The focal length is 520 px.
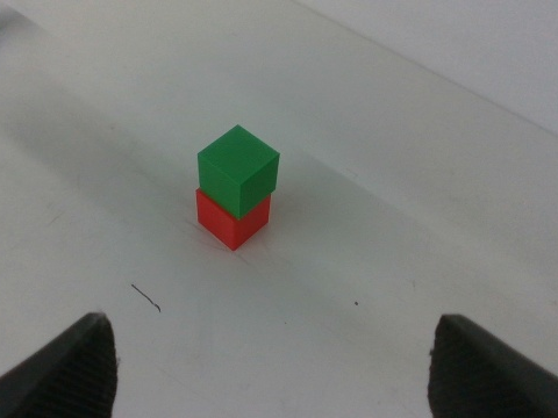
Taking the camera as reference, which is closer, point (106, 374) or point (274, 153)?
point (106, 374)

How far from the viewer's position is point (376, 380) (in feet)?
1.468

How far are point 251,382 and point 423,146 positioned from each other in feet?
1.067

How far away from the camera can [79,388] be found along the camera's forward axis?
0.093m

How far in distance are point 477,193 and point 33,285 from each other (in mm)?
453

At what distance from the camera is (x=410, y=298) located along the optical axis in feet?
1.622

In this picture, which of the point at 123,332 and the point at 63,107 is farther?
the point at 63,107

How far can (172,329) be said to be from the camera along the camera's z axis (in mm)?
456

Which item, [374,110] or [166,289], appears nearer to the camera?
[166,289]

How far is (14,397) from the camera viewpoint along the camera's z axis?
77mm

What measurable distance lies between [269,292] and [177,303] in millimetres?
84

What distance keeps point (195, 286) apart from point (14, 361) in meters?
0.163

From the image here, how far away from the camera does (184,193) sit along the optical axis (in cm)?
53.9

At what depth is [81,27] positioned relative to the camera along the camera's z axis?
669 millimetres

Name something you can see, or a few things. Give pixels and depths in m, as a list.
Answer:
- small matte bright-red cube (233,224): 0.472 m

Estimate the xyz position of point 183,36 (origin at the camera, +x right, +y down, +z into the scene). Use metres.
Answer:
(-0.123, -0.222, 0.672)

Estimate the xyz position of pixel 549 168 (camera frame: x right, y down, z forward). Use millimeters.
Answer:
(298, -44, 603)

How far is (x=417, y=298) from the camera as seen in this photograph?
0.495m
